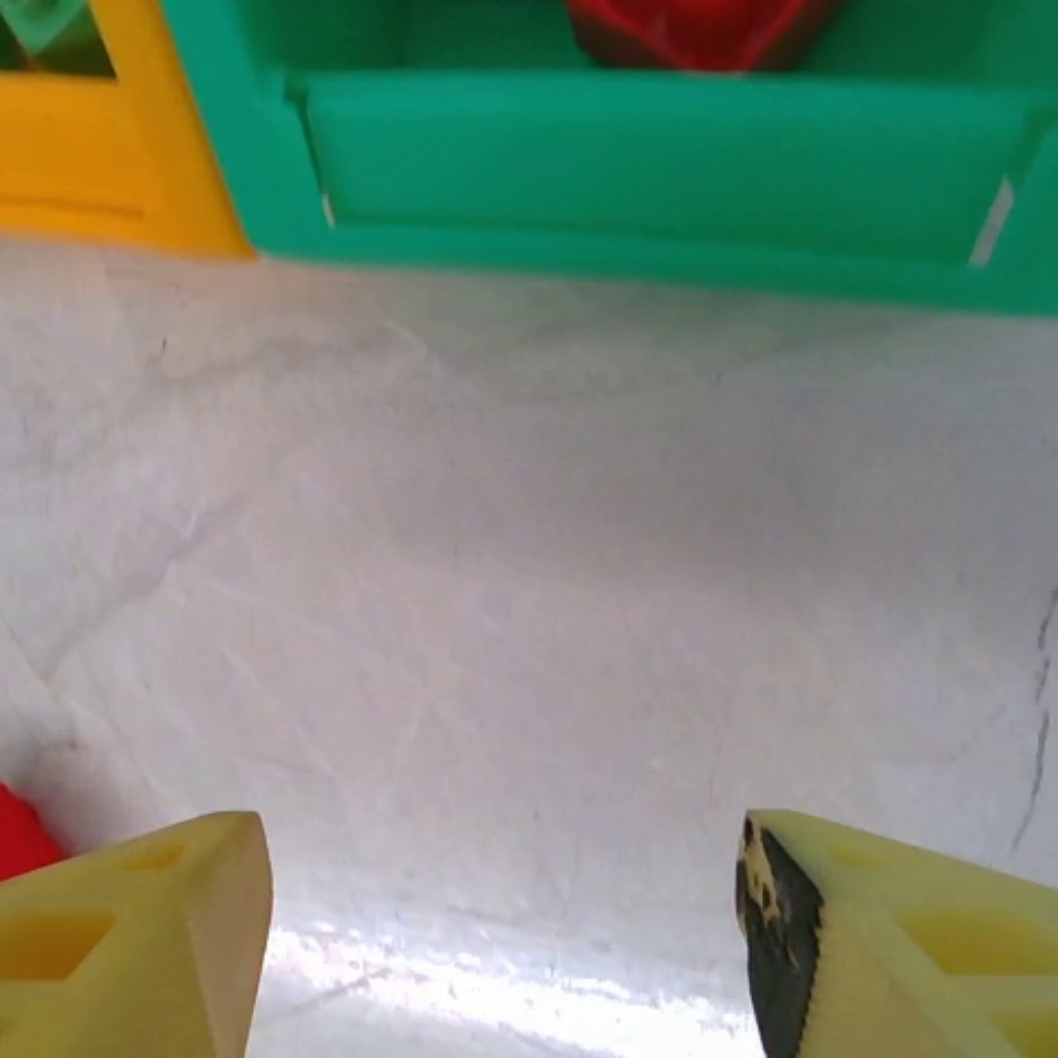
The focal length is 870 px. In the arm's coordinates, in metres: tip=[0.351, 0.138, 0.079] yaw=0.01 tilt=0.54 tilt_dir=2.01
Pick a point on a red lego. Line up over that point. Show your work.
Red lego: at (677, 34)
Going straight down, the gripper lands at: (587, 733)
Offset right in the picture ≈ 0.019 m
Offset up in the picture ≈ 0.109 m
Picture right, in the arm's axes = (cos(yaw), sin(yaw)) = (cos(0.01), sin(0.01)) = (1.000, 0.010)
Picture up, in the arm's axes = (-sin(yaw), cos(yaw)) = (-0.010, 1.000)
Move = offset right × picture right + offset up × picture up = 0.019 × (1.000, 0.010) + 0.109 × (-0.010, 1.000) = (0.018, 0.109) m
Goal = tip + move = (0.351, 0.138) + (0.018, 0.109) = (0.369, 0.247) m
Length of the move = √(0.018² + 0.109²) = 0.110 m
Lined up before moving (within 0.02 m)? 0.110 ≥ 0.02, so no
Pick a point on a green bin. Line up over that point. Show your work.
Green bin: at (962, 153)
Going straight down, the gripper lands at: (587, 733)
Offset right in the picture ≈ 0.052 m
Offset up in the picture ≈ 0.079 m
Picture right, in the arm's axes = (cos(yaw), sin(yaw)) = (cos(0.01), sin(0.01)) = (1.000, 0.010)
Picture up, in the arm's axes = (-sin(yaw), cos(yaw)) = (-0.010, 1.000)
Move = offset right × picture right + offset up × picture up = 0.052 × (1.000, 0.010) + 0.079 × (-0.010, 1.000) = (0.051, 0.080) m
Goal = tip + move = (0.351, 0.138) + (0.051, 0.080) = (0.402, 0.218) m
Length of the move = √(0.051² + 0.080²) = 0.095 m
Lined up before moving (within 0.02 m)? 0.095 ≥ 0.02, so no
